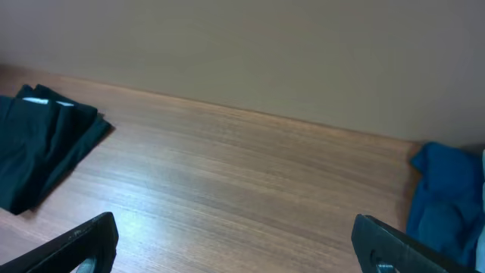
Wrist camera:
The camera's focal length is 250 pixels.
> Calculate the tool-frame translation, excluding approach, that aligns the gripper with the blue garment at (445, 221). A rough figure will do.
It's 30 centimeters to the right and 19 centimeters down.
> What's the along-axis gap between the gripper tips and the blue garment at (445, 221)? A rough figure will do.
About 21 centimeters, forward only.
